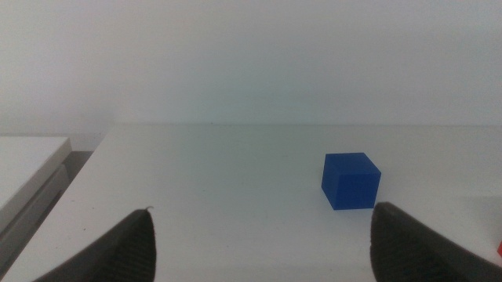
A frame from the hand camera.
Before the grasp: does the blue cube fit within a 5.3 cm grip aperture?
no
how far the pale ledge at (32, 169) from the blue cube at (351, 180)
42.9 cm
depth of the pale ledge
49.8 cm
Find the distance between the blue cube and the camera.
41.2 cm
